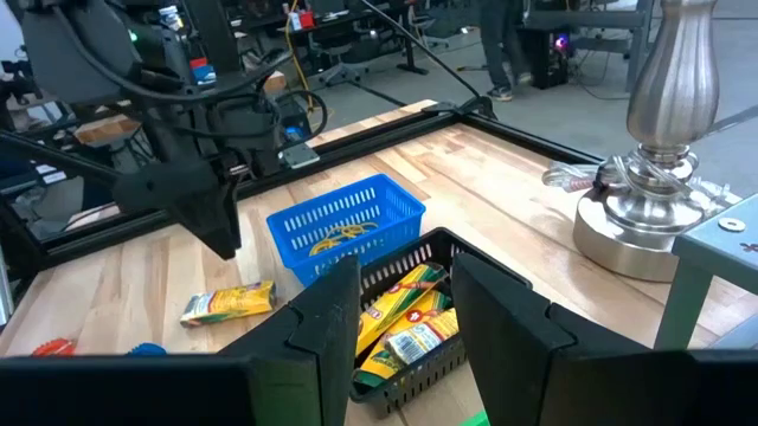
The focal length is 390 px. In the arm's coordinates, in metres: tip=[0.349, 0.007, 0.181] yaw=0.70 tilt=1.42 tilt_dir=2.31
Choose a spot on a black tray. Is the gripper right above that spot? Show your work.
Black tray: pixel (435, 247)
Going straight down, the gripper lands: below the image
Offset right in the image ≈ 0.010 m
Offset up in the image ≈ 0.215 m
Image right, in the arm's axes = (cos(yaw), sin(yaw)) = (cos(0.70), sin(0.70)) = (0.765, 0.644)
Image up, in the arm's axes = (-sin(yaw), cos(yaw)) = (-0.644, 0.765)
Move = offset right · image right + offset up · image up = 0.010 · (0.765, 0.644) + 0.215 · (-0.644, 0.765) = (-0.131, 0.171) m
Target = tip + move = (0.349, 0.007) + (-0.131, 0.171) = (0.218, 0.178) m
Length of the move = √((-0.131)² + 0.171²) = 0.215 m
Lined up (within 0.02 m)? 0.215 ≥ 0.02, so no
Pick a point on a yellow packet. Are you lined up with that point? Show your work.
Yellow packet: pixel (214, 307)
Going straight down, the gripper lands: below the image
Offset right in the image ≈ -0.220 m
Offset up in the image ≈ 0.208 m
Image right, in the arm's axes = (cos(yaw), sin(yaw)) = (cos(0.70), sin(0.70)) = (0.765, 0.644)
Image up, in the arm's axes = (-sin(yaw), cos(yaw)) = (-0.644, 0.765)
Move = offset right · image right + offset up · image up = -0.220 · (0.765, 0.644) + 0.208 · (-0.644, 0.765) = (-0.302, 0.017) m
Target = tip + move = (0.349, 0.007) + (-0.302, 0.017) = (0.047, 0.024) m
Length of the move = √((-0.302)² + 0.017²) = 0.302 m
Lined up (within 0.02 m)? 0.302 ≥ 0.02, so no
